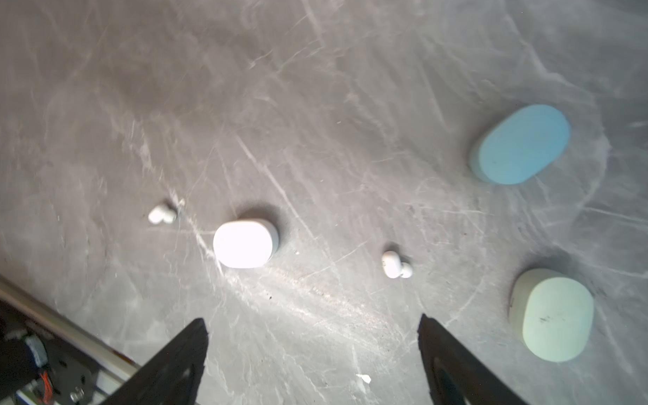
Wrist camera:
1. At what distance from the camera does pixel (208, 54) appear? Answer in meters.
0.229 m
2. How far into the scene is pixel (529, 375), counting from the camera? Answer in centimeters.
20.8 cm
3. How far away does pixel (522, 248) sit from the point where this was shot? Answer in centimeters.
20.0 cm
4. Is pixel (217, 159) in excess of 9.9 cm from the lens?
yes
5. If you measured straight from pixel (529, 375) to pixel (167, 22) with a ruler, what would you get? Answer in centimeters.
45.4 cm
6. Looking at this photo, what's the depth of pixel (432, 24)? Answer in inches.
7.7 in
